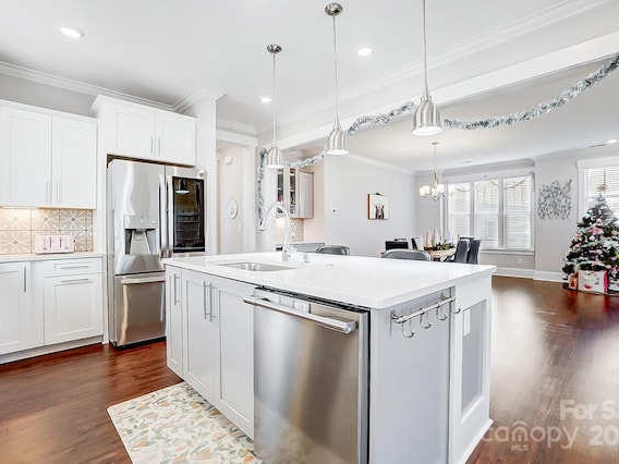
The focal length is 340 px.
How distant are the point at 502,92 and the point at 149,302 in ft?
12.5

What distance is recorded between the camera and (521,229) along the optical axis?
770 centimetres

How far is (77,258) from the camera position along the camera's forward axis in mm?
3375

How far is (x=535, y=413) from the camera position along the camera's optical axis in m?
2.07

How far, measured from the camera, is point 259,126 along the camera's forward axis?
5194mm

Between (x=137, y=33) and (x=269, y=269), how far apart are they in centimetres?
224

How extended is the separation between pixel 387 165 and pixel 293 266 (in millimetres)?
6351

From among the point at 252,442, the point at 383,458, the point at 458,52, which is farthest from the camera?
the point at 458,52

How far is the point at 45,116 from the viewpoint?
3356mm

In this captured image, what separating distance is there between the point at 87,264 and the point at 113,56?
201cm

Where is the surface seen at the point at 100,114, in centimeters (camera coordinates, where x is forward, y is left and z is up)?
(358, 215, 121)

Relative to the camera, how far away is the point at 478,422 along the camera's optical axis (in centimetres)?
185

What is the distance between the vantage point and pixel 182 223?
12.5 ft

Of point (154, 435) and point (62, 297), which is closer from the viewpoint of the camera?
point (154, 435)

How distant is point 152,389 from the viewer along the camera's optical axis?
8.29ft

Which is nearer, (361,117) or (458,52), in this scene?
(458,52)

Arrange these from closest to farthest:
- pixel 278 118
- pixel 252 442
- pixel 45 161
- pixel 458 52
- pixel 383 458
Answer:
pixel 383 458 < pixel 252 442 < pixel 458 52 < pixel 45 161 < pixel 278 118

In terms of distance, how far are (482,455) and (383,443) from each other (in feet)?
2.97

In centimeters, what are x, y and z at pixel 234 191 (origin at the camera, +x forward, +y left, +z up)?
(568, 124, 68)

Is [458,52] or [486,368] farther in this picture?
[458,52]

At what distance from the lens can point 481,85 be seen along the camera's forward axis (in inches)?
106

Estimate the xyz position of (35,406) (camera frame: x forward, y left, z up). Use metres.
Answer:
(2.32, 1.82, -1.16)

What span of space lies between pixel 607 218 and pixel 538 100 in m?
3.37
